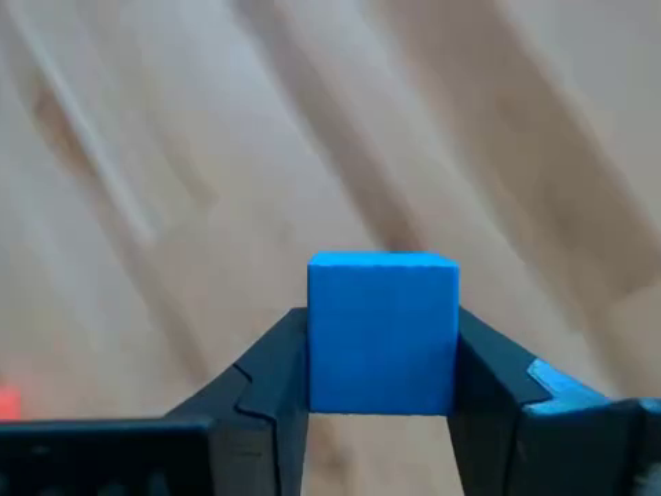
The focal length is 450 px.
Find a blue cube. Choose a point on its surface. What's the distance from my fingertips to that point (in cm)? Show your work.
Where the fingertips would meet: at (368, 326), depth: about 10.9 cm
Blue cube: at (383, 295), depth: about 8.3 cm
Forward = object depth - fingertip depth = 8.3 - 10.9 = -2.6 cm
Right of the fingertips: about 0.0 cm
Down from the fingertips: about -1.0 cm
Distance = sqrt(forward^2 + right^2 + down^2) = sqrt((-2.6)^2 + 0.0^2 + (-1.0)^2) = 2.8 cm
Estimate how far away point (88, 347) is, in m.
0.199
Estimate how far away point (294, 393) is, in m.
0.077
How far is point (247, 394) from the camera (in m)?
0.065
